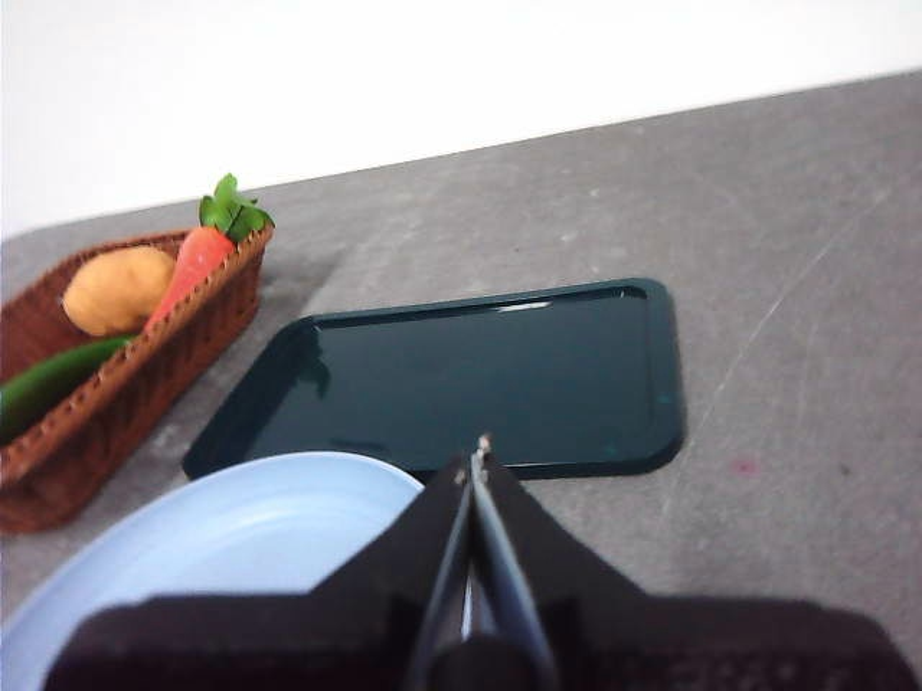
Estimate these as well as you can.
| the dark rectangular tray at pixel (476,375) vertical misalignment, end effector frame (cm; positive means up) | -8 |
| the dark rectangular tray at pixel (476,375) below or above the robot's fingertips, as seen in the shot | above |
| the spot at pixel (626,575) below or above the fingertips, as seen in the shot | below |
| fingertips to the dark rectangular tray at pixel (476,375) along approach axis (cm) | 23 |
